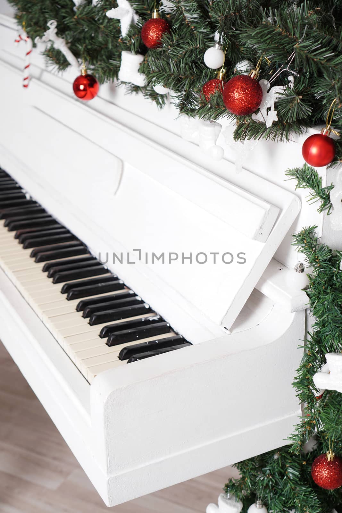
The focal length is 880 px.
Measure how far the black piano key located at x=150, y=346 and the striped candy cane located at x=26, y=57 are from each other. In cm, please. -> 67.6 cm
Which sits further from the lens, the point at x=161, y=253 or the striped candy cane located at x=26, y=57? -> the striped candy cane located at x=26, y=57
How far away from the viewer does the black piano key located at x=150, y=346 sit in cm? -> 104.5 cm
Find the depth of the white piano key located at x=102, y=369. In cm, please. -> 101.9 cm
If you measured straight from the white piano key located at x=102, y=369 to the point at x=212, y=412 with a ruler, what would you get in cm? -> 14.0 cm
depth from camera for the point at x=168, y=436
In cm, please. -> 95.5 cm
